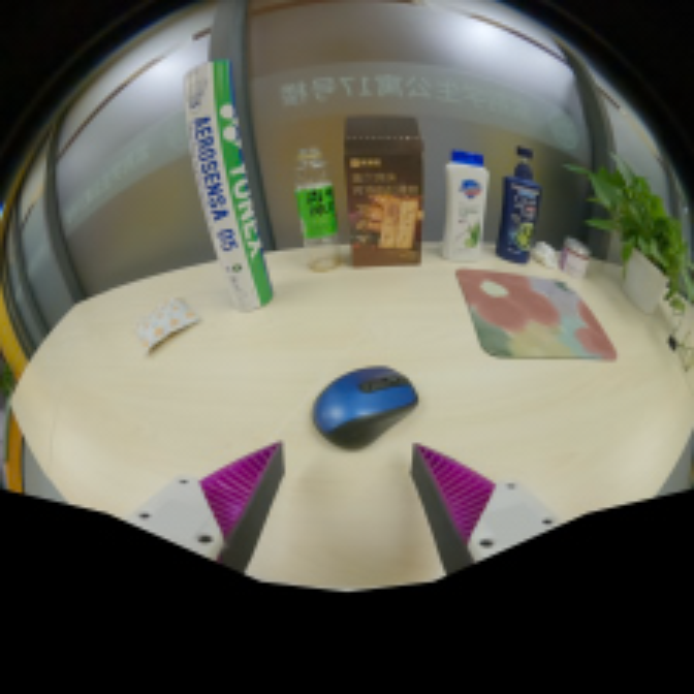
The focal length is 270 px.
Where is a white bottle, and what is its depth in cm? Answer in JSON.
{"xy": [466, 175], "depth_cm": 33.5}
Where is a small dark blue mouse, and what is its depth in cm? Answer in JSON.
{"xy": [360, 407], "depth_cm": 20.5}
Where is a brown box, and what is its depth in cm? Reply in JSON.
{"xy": [385, 165], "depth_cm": 32.5}
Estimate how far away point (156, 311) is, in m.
0.371
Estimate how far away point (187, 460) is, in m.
0.208
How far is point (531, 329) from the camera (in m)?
0.295
